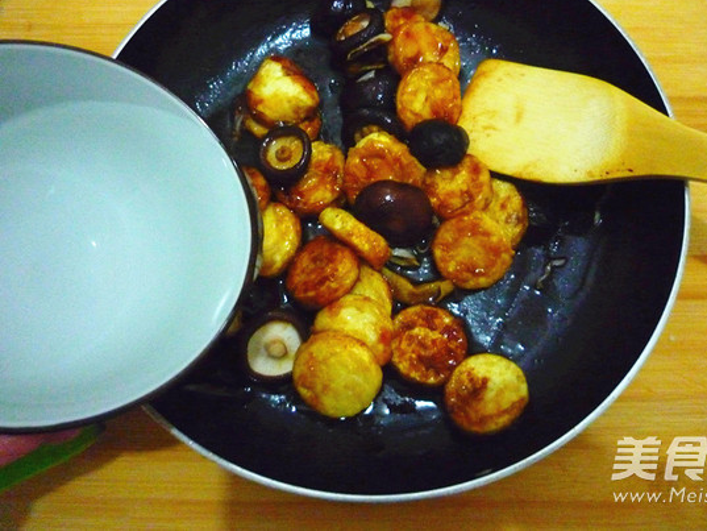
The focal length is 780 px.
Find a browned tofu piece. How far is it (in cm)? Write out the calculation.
Pixel: (471, 251)
Opposite edges: (436, 231), (507, 269)
Apparent size = √((507 - 436)² + (269 - 231)²) = 81 px
Physical size ≈ 3.8 cm
Depth = focal length × physical size / apparent size = 780 × 3.8 / 81 = 36.6 cm
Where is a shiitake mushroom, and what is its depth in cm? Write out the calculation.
Pixel: (395, 211)
Opposite edges: (357, 195), (429, 227)
Apparent size = √((429 - 357)² + (227 - 195)²) = 79 px
Physical size ≈ 3.6 cm
Depth = focal length × physical size / apparent size = 780 × 3.6 / 79 = 35.5 cm
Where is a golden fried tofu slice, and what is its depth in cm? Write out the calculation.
Pixel: (336, 374)
Opposite edges: (299, 348), (373, 399)
Apparent size = √((373 - 299)² + (399 - 348)²) = 90 px
Physical size ≈ 3.9 cm
Depth = focal length × physical size / apparent size = 780 × 3.9 / 90 = 33.8 cm
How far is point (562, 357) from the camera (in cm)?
37.2
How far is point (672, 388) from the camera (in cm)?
36.9
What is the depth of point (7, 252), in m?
0.290
